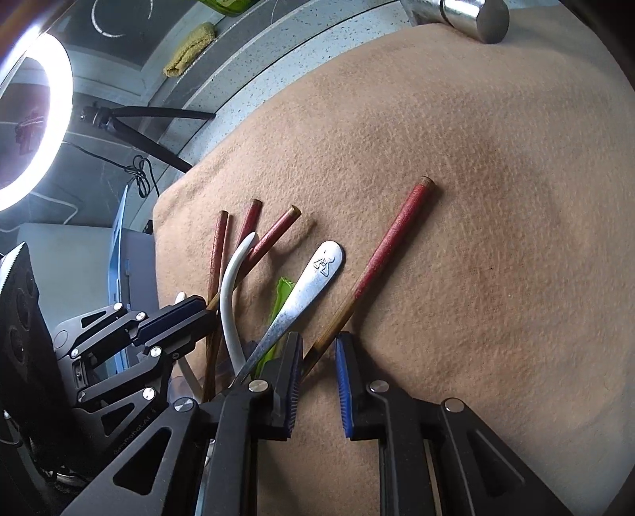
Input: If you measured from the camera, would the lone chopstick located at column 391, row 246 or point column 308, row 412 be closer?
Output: lone chopstick located at column 391, row 246
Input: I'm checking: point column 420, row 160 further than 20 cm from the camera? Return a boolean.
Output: false
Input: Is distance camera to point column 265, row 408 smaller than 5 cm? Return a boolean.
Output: false
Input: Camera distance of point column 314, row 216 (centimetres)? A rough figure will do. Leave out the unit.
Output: 13
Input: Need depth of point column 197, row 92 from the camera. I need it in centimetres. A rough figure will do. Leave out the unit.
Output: 24
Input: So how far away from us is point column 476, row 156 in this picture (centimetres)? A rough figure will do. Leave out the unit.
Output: 8
